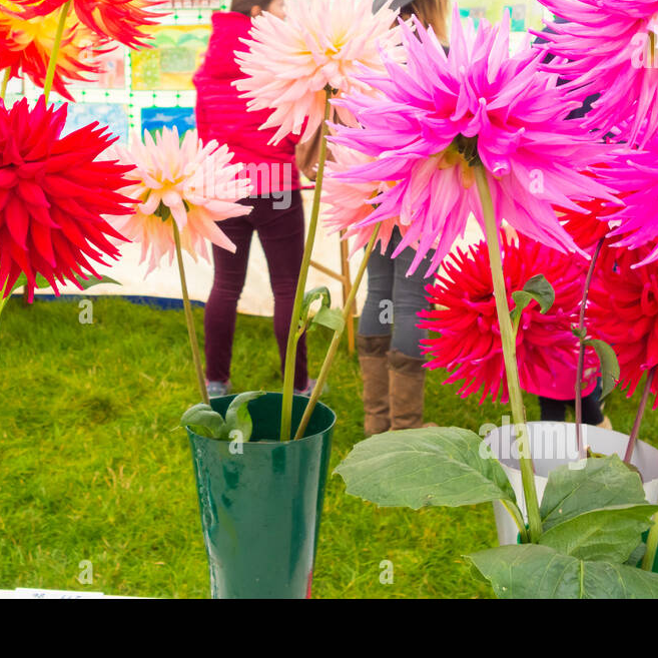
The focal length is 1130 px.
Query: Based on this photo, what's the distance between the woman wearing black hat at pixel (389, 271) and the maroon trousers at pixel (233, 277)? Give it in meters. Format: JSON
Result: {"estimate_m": 0.64}
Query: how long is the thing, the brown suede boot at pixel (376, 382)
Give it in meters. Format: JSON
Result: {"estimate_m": 0.34}
